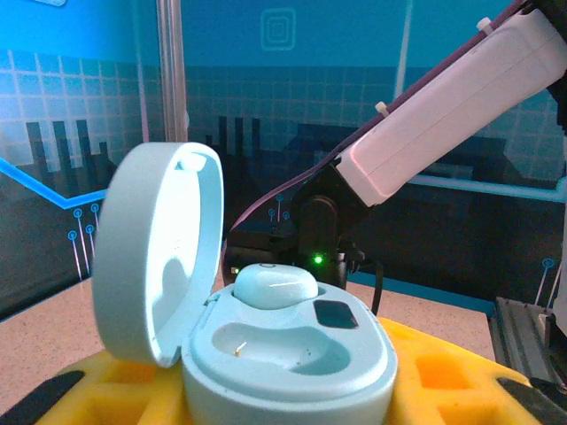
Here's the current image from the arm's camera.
Can you tell me which is farther away, the spot at pixel (x=128, y=242) or the spot at pixel (x=430, y=75)? Use a full sentence. -> Between the spot at pixel (x=128, y=242) and the spot at pixel (x=430, y=75), the greater distance from the camera belongs to the spot at pixel (x=430, y=75).
How far does the spot at pixel (x=389, y=352) sit from the spot at pixel (x=112, y=411)? Use a full sentence. -> A straight line from the spot at pixel (x=112, y=411) to the spot at pixel (x=389, y=352) would be 53 mm long.
Please tell me the depth of the spot at pixel (x=166, y=81) as seen from the camera. Use a full sentence. -> The distance between the lens and the spot at pixel (x=166, y=81) is 780 mm.
How far would I have to move to get from the spot at pixel (x=128, y=242) to the spot at pixel (x=498, y=251) in a straight line? Use a full sentence. -> From the spot at pixel (x=128, y=242) to the spot at pixel (x=498, y=251) it is 703 mm.
Can you tell how far the spot at pixel (x=407, y=253) is from the camera? Use a full sentence. -> Seen from the camera, the spot at pixel (x=407, y=253) lies at a depth of 692 mm.
depth of the spot at pixel (x=498, y=251)
Use a full sentence. -> As far as I can tell, the spot at pixel (x=498, y=251) is 621 mm from the camera.
From where this photo was taken, how far away is the spot at pixel (x=389, y=352)? Use a full sentence. -> From where the picture was taken, the spot at pixel (x=389, y=352) is about 70 mm away.
